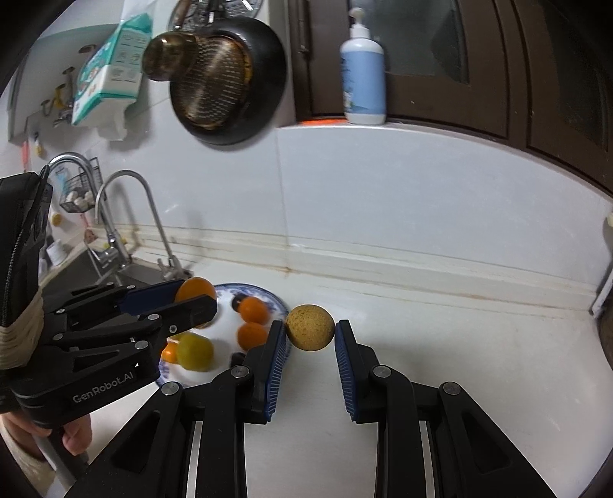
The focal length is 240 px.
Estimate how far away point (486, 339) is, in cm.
26.0
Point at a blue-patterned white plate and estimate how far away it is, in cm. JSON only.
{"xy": [222, 329], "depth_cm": 31.4}
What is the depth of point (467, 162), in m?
0.242
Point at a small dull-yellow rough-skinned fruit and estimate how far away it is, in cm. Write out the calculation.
Location: (309, 325)
Edge pixels: (309, 304), (309, 351)
Size in pixels = 351 − 304 = 47 px
Actual size ≈ 2.4 cm
Distance = focal length × actual size / size in pixels = 240 × 2.4 / 47 = 12.3 cm
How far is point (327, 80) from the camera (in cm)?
29.2
